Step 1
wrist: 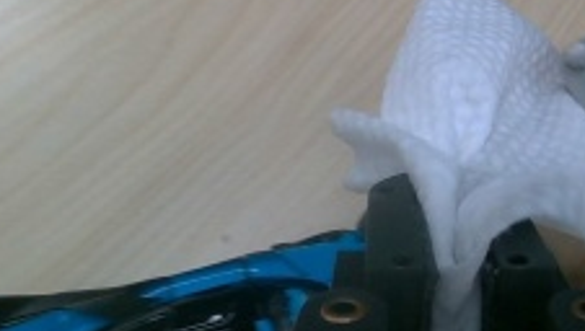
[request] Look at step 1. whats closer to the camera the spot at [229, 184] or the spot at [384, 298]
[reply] The spot at [384, 298].
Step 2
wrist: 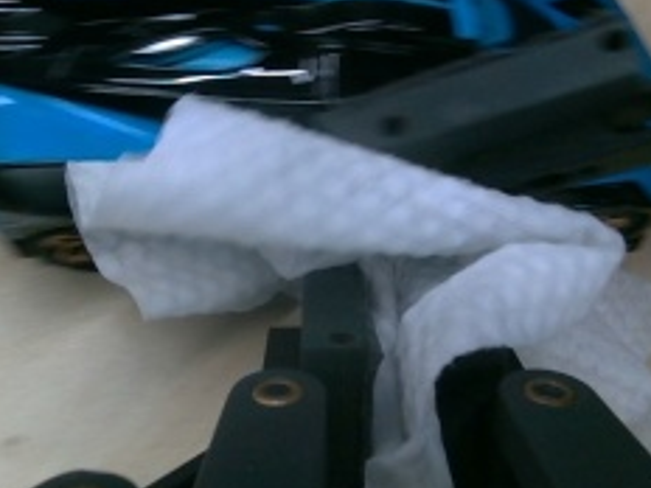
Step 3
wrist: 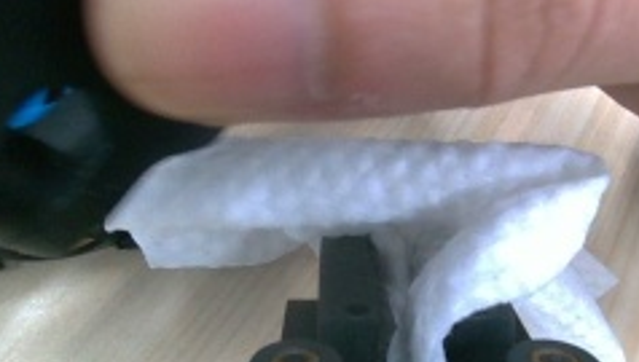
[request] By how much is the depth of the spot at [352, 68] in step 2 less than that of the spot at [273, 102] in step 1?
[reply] 0.162 meters.
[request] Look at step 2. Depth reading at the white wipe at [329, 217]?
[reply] 0.068 meters.
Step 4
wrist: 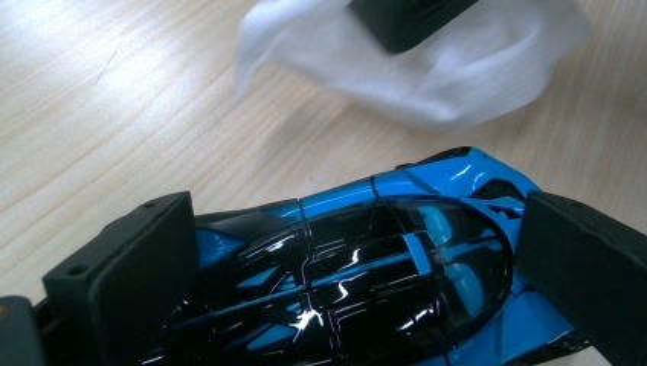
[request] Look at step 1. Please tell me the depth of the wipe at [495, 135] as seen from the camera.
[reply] 0.120 meters.
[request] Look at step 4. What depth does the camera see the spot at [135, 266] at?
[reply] 0.060 meters.
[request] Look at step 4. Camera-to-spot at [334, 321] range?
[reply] 0.079 meters.
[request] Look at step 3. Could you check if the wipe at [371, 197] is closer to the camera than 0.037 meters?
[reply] No.
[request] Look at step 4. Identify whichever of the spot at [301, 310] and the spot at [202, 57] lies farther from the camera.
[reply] The spot at [202, 57].
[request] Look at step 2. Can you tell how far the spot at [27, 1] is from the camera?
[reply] 0.093 meters.
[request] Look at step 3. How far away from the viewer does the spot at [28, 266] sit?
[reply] 0.113 meters.
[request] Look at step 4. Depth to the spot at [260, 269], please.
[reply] 0.087 meters.
